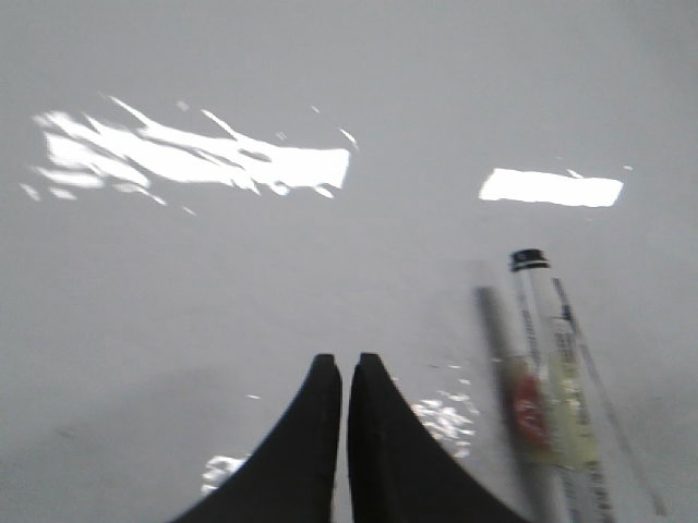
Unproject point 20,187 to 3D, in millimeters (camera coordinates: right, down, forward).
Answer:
(-93, -15, 154)

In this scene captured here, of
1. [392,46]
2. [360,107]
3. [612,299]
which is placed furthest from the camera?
[612,299]

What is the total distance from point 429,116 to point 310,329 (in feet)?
0.413

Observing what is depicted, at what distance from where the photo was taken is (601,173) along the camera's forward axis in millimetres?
324

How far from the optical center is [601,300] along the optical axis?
0.284m

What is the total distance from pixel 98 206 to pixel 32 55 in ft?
0.169

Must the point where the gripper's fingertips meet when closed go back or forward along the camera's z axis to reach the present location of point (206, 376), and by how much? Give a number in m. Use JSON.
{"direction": "forward", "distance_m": 0.048}

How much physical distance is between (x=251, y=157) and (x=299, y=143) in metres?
0.023

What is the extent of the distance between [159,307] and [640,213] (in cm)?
29.3

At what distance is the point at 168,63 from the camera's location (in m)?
0.191

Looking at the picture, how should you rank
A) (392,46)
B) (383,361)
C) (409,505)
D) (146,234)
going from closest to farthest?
(409,505) < (146,234) < (383,361) < (392,46)

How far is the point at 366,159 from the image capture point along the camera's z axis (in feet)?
0.746

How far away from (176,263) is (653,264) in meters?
0.281

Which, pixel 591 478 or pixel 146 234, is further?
pixel 591 478

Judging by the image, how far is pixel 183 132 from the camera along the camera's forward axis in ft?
0.610

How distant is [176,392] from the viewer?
0.159 metres

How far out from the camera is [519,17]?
334 mm

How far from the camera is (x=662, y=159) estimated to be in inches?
14.60

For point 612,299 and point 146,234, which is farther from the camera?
point 612,299

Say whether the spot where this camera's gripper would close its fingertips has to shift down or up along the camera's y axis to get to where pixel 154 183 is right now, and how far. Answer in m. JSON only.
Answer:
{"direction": "up", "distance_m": 0.051}

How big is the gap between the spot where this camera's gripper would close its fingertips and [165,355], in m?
0.070

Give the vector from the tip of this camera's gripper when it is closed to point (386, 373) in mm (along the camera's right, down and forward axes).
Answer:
(7, -8, -15)

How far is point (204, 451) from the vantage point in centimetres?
15.8

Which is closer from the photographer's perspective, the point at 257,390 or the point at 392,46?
the point at 257,390

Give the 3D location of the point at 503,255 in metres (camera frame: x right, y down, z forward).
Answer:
(0.073, 0.007, 0.254)

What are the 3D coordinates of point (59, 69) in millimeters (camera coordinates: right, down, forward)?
(-91, -53, 170)

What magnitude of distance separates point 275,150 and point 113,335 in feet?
0.286
